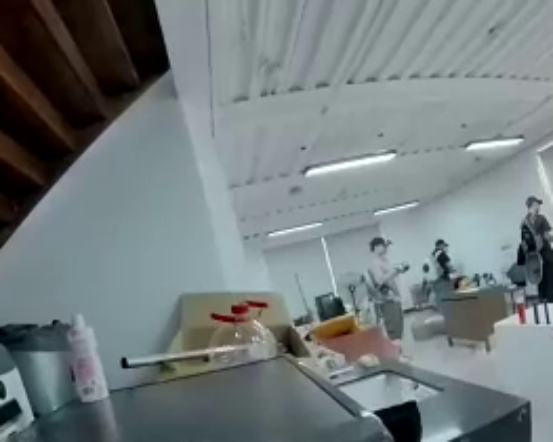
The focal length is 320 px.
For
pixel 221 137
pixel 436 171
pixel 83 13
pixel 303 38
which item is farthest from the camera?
pixel 436 171

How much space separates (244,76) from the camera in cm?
247.5

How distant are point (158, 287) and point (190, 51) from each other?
1346 millimetres

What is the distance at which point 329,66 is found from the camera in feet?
8.830

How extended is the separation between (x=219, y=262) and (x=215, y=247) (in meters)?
0.089

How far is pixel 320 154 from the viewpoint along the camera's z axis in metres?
4.342

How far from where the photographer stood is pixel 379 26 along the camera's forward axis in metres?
2.359

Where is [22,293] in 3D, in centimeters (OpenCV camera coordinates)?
(-144.1, 37.1, 140.8)

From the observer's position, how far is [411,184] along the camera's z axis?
17.897 ft

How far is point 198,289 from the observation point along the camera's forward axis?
1.708 metres

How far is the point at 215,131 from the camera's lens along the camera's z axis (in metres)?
2.758

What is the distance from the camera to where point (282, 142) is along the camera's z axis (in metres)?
3.753

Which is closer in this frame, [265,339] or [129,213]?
[265,339]

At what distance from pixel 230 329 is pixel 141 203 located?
1042 millimetres

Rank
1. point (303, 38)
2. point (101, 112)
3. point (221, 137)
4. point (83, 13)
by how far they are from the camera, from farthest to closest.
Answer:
point (221, 137), point (303, 38), point (101, 112), point (83, 13)

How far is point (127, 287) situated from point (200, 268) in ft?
1.422

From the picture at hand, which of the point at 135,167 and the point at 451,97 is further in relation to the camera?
the point at 451,97

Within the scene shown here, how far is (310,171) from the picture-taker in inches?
153.83

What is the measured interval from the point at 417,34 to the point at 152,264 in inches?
106.82

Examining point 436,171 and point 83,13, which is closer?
point 83,13

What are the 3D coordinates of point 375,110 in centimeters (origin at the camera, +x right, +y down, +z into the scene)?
(110.0, -121.2, 361.1)

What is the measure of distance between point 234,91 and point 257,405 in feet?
8.406

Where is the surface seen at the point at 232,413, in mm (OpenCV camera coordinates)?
(-54, 281, 412)
